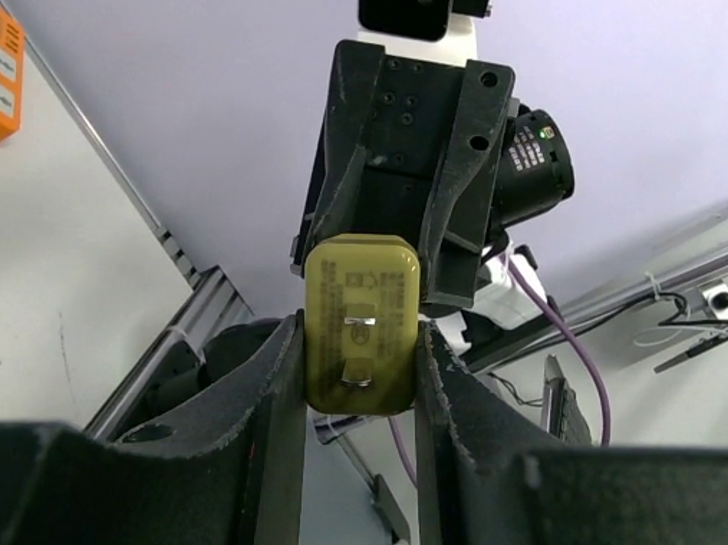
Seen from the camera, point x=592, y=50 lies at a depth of 0.667 m.
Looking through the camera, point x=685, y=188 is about 0.737 m away.
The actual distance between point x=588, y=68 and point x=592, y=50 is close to 0.020 m.
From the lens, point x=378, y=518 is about 0.959 m away.
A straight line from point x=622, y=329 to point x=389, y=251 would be 0.867 m long.
